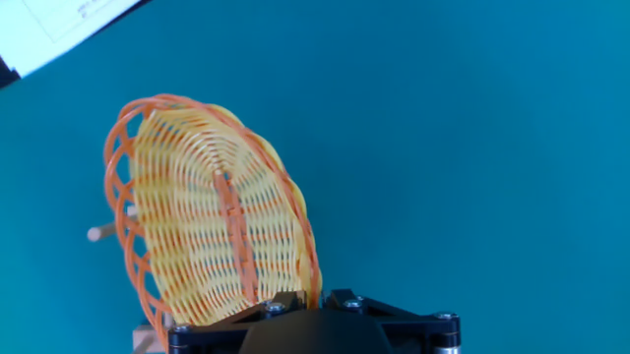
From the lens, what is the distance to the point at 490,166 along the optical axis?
0.42 m

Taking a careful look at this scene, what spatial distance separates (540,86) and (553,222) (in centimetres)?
13.1

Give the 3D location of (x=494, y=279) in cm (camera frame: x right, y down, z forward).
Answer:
(16.9, 9.3, 42.8)

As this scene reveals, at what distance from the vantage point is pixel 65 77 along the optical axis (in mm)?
411

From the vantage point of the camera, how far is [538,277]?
429 millimetres

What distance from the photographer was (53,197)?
1.359 feet

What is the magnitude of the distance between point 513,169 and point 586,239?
0.10 meters

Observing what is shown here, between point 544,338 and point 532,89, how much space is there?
240 millimetres

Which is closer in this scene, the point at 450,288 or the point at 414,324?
the point at 414,324

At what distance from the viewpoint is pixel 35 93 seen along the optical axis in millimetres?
411

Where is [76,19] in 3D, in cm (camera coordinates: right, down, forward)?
(-22.3, -15.1, 40.9)

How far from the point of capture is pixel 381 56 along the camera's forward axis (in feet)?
1.37

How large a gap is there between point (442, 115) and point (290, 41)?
0.16 m

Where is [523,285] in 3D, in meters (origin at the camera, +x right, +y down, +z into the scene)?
(0.196, 0.098, 0.429)

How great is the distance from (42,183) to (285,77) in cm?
24.6

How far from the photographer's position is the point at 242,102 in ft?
1.36

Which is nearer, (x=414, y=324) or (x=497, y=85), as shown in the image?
(x=414, y=324)

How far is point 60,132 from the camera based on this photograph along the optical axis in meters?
0.41

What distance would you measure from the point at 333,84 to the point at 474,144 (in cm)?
14.6

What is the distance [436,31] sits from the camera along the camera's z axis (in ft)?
1.37
